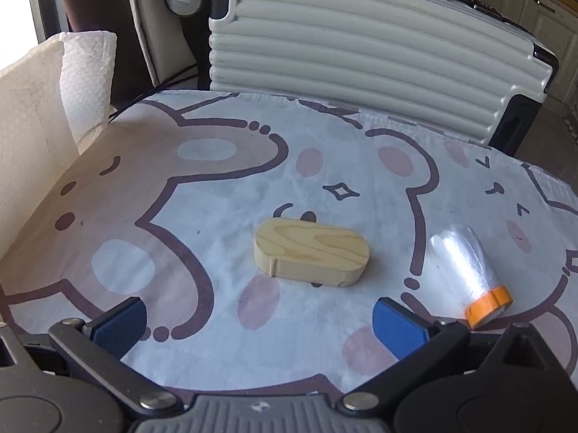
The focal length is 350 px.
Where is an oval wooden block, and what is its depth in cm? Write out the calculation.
Pixel: (305, 251)
Edge pixels: (254, 242), (367, 261)
Size in pixels = √((367 − 254)² + (261 − 242)²) = 115 px
True size ≈ 9.0 cm
Distance from the camera = focal length × true size / size in pixels = 350 × 9.0 / 115 = 27.4 cm
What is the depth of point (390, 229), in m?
0.313
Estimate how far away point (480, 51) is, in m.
0.326
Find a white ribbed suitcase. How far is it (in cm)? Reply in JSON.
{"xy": [412, 49], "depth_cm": 35.4}
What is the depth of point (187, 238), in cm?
29.6
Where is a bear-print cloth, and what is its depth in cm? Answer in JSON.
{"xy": [157, 215], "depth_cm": 31.3}
